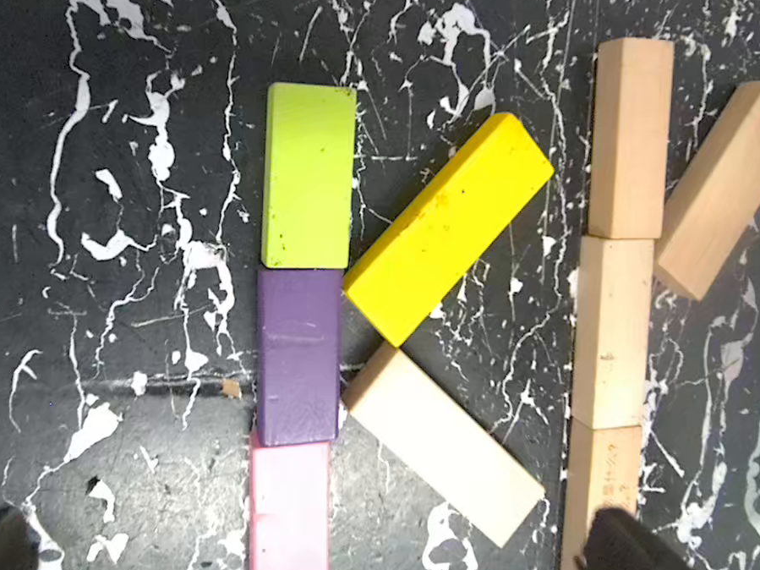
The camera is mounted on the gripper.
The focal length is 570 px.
Query: For the tan block @ [736, 165] and the green block @ [308, 112], whose distance to the camera is larger? Return JSON.
Result: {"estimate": "tan block"}
Query: Tell me the width of the green block @ [308, 112] in the real world. I need it in cm. Return JSON.
Result: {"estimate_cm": 3.1}
Query: is the yellow block @ [421, 257] thinner than 1 centimetre across
Return JSON.
Result: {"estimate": false}
